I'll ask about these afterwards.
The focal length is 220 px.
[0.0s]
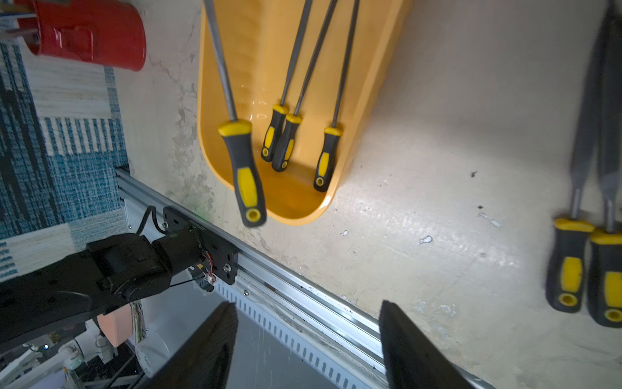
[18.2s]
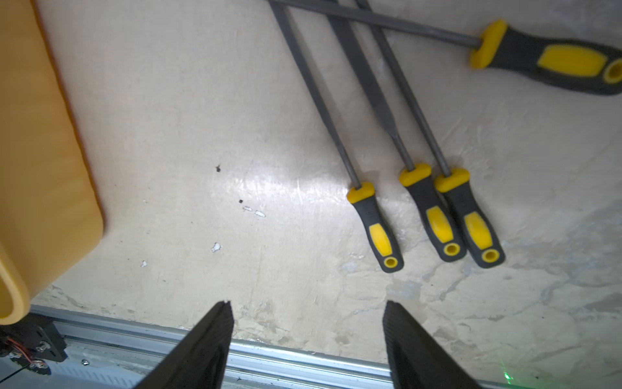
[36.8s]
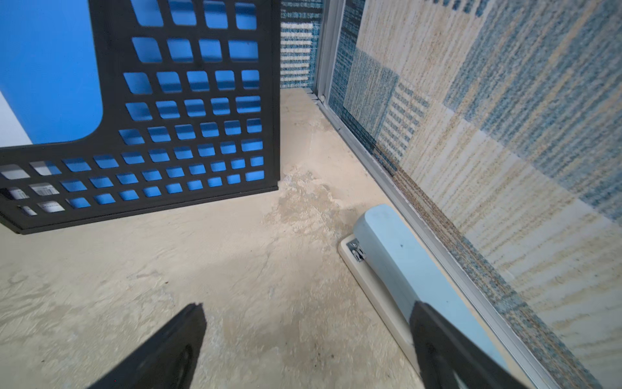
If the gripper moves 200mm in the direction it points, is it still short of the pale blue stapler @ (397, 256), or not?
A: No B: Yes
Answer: A
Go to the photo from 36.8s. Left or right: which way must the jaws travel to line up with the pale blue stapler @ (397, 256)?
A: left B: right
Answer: B
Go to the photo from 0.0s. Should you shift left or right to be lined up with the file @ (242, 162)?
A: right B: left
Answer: B
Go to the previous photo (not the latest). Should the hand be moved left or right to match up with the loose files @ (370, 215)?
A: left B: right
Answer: B
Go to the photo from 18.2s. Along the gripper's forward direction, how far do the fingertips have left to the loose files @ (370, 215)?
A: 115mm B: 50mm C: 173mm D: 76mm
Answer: B
